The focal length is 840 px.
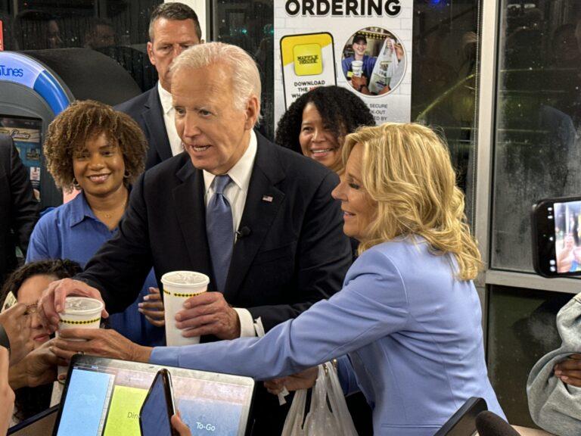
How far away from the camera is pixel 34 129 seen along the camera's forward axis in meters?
4.62

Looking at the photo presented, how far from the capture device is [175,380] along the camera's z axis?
5.88 feet

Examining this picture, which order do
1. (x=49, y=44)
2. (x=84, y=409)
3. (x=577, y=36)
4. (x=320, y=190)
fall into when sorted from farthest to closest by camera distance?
(x=49, y=44) → (x=577, y=36) → (x=320, y=190) → (x=84, y=409)

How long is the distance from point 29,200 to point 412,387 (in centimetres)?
290

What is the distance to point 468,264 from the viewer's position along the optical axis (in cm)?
213

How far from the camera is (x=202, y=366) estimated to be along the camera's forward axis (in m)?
2.07

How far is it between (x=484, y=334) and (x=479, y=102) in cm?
126

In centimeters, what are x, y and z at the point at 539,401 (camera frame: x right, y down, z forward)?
(69, 51, 233)

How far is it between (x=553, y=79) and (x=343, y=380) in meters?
2.43

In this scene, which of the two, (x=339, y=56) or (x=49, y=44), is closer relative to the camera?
(x=339, y=56)

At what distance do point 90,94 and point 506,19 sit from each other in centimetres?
225

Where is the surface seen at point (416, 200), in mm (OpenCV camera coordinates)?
(316, -43, 2096)

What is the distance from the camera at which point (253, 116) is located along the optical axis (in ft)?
8.26

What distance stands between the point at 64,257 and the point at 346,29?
212 centimetres

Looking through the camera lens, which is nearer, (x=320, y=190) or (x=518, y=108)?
(x=320, y=190)

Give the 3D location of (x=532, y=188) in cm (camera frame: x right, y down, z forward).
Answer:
(124, -15, 429)

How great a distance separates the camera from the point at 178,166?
8.64ft

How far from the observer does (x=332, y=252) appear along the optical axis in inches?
97.0

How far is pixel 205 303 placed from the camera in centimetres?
212

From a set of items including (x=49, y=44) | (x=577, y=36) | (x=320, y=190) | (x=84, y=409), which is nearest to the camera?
(x=84, y=409)

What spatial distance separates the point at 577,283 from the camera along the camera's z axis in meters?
4.15

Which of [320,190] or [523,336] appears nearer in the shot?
[320,190]

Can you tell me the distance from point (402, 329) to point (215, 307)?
0.48 meters
